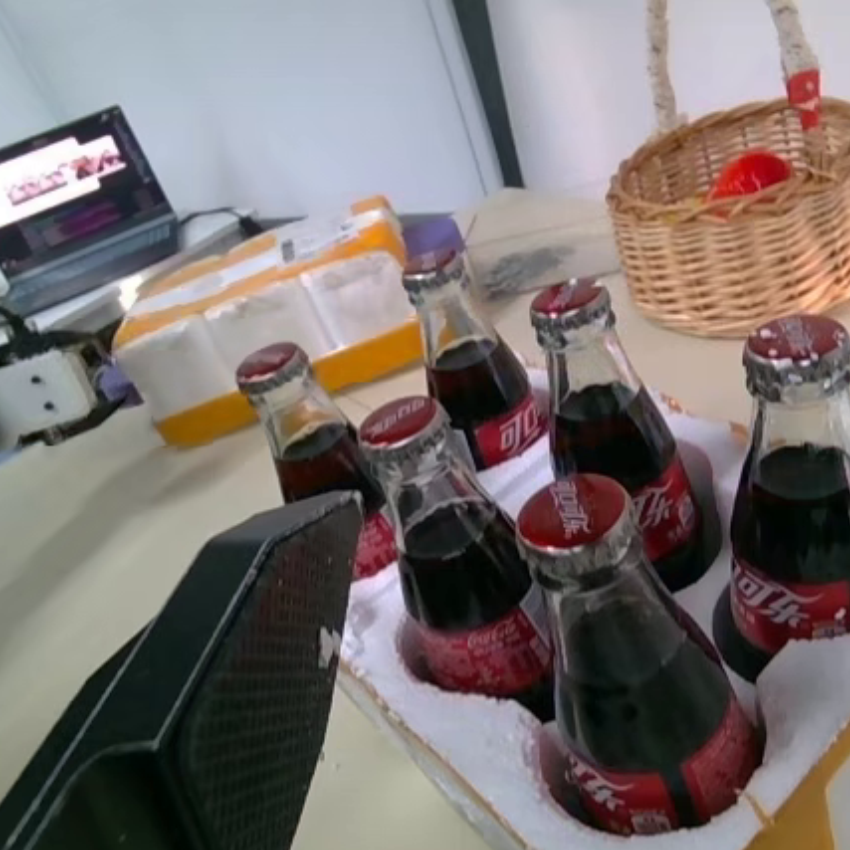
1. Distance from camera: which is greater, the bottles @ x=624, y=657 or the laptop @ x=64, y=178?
The laptop lies farther out.
